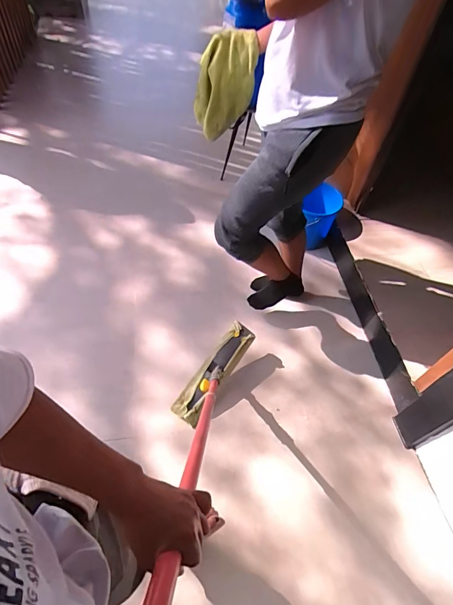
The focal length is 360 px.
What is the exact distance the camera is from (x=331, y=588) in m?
0.979

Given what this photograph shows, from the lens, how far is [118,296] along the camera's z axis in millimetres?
1532

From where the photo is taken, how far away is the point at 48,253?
160.9cm

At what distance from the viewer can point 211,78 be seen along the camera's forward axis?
1.054m

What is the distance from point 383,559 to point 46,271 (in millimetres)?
1610

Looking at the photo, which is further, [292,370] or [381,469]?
[292,370]

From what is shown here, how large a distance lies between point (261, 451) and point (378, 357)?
59.6cm

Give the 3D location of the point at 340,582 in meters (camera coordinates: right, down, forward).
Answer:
(0.307, 0.753, 0.987)

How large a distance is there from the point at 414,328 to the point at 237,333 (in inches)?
26.09

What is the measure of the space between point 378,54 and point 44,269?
1.464m

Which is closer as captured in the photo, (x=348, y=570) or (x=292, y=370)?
(x=348, y=570)

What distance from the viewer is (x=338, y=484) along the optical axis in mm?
1133

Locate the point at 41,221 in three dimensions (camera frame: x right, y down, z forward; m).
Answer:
(-0.934, -0.408, 1.795)

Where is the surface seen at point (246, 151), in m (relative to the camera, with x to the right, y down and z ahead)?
(0.122, -0.936, 2.196)

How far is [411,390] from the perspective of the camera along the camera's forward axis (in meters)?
1.257

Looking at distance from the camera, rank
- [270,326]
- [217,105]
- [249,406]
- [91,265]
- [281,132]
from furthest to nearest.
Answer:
1. [91,265]
2. [270,326]
3. [249,406]
4. [217,105]
5. [281,132]

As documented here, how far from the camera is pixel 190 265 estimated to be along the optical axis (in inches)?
63.28

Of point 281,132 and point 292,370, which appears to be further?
point 292,370

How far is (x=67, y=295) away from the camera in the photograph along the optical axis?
5.111 ft

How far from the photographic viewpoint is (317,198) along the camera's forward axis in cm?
145.6

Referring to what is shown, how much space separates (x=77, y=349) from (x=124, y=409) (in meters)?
0.294

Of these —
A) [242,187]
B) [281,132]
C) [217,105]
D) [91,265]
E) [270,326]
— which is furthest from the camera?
[91,265]

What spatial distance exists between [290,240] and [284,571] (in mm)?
1014
